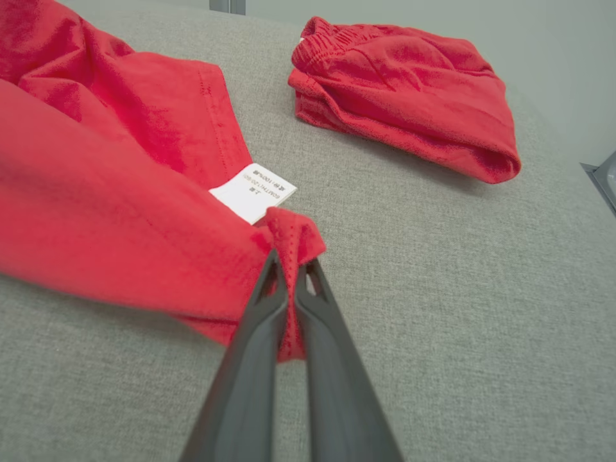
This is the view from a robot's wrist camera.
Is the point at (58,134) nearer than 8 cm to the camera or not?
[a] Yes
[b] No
b

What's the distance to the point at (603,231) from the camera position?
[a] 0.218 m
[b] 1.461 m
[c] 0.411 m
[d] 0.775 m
a

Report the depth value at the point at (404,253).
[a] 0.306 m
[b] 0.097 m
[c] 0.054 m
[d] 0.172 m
d

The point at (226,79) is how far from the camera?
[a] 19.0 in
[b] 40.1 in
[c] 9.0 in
c

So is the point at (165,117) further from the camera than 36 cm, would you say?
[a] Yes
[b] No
b

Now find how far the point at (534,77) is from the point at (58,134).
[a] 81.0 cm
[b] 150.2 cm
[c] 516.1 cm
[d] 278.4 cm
a

